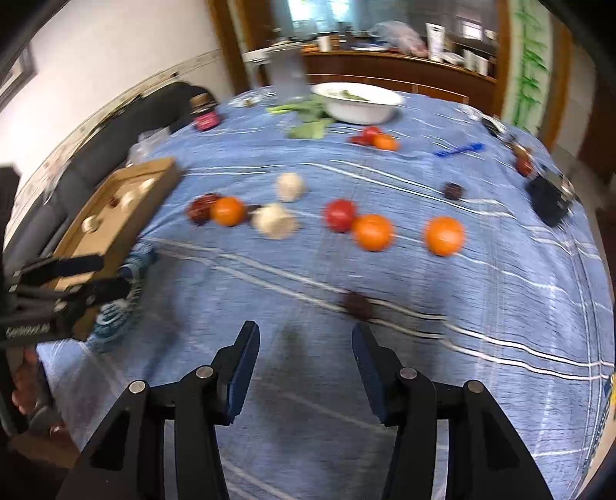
> What's the camera depth reading for the spot at <211, 385>?
7 centimetres
> From the spot at <390, 379>, how far is the spot at <136, 368>?
21 centimetres
> Estimate the depth separation of the spot at <136, 368> relative to the spot at <390, 379>.
9 centimetres
> Which of the spot at <380, 99> or the spot at <300, 101> is the shorter distance from the camera?
The spot at <380, 99>
> From where this photo was taken, how far away is the spot at <493, 340>?
13 centimetres
> Estimate the distance from the camera to the spot at <191, 162>.
35 centimetres
> What is the true 3D distance from the spot at <300, 101> to the spot at <380, 99>?
17 centimetres
